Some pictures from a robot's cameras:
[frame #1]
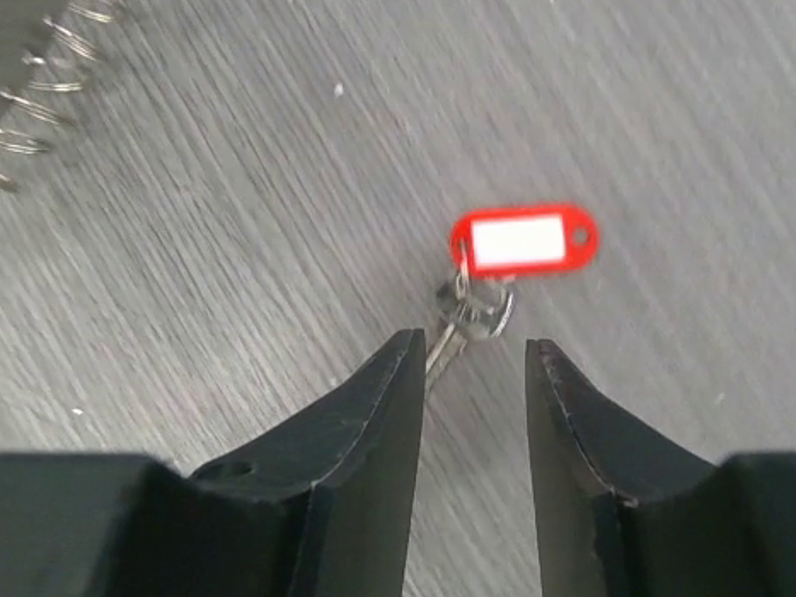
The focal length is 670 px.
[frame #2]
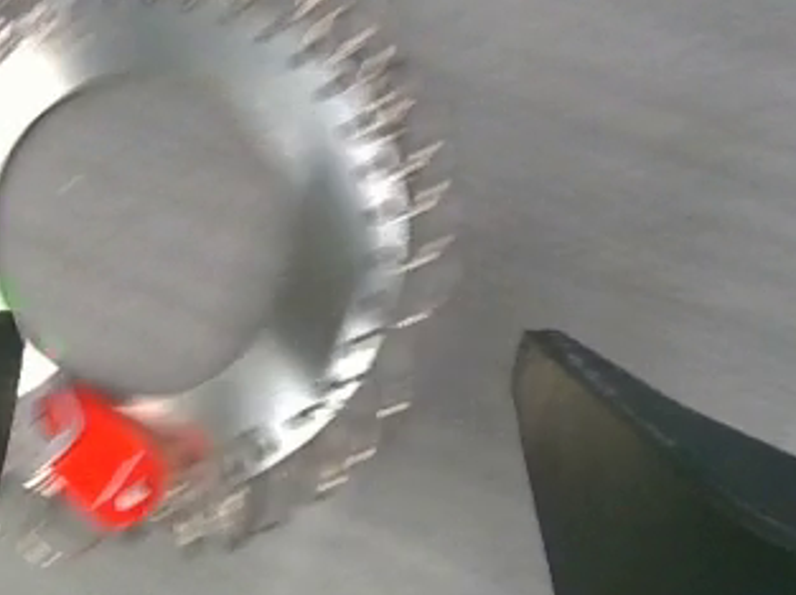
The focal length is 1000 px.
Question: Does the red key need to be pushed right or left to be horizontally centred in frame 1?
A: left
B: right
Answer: A: left

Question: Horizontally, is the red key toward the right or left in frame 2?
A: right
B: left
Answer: B: left

